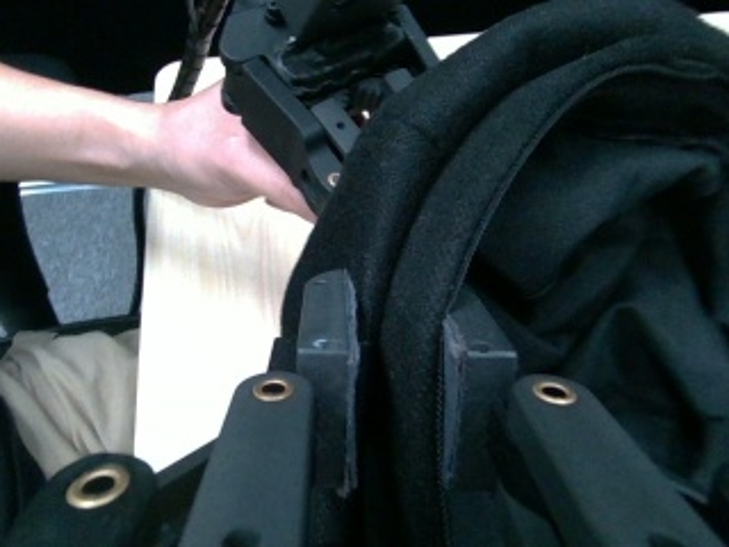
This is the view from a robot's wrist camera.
Find the distance between the point at x=254, y=420 and the point at x=518, y=44. (in centimetres)
Answer:
Around 8 centimetres, point to point.
distance from camera to the point at x=244, y=247, in centimetres?
Answer:
34 centimetres or so.
How far into the scene is the point at x=518, y=44, counting from the camera, in centimetres?
Answer:
Looks like 9 centimetres.
What is the Euclidean distance between the point at x=427, y=158 and the point at x=474, y=397, in centimetres?
Answer:
roughly 4 centimetres
How far back from the lens is the point at x=627, y=28, in centimetres?
Answer:
That's 10 centimetres.
What's the distance to the point at x=427, y=158 from the camera position, in centimetres?
Answer:
The depth is 9 centimetres.
Depth estimate for the point at x=5, y=306, please. (in centimetres)
Answer:
About 50 centimetres.
